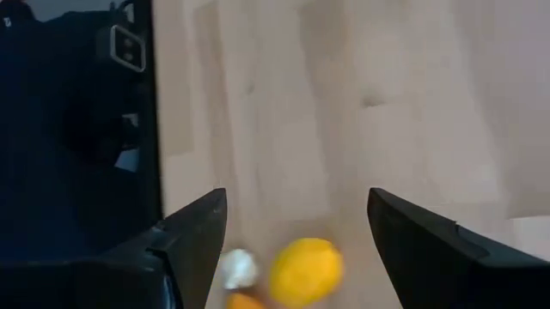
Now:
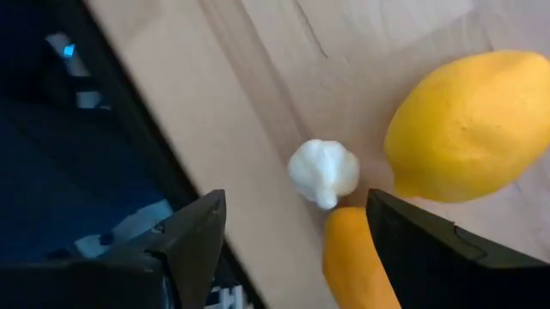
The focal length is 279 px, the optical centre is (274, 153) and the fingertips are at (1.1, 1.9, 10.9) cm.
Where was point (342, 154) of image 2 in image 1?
[249, 263]
